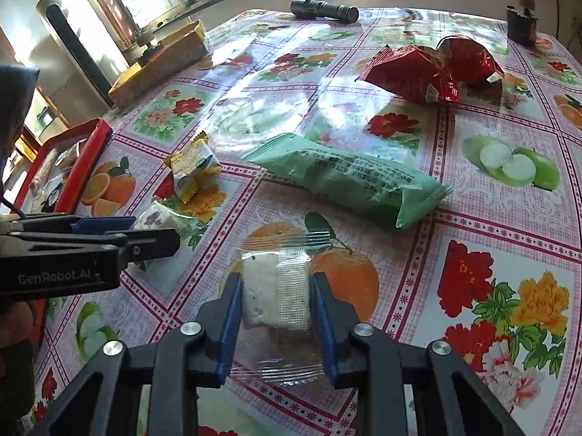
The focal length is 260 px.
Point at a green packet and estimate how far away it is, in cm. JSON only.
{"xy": [390, 193], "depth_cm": 12.0}
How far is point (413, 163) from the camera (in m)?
0.156
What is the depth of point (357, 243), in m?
0.140
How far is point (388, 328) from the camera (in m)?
0.108
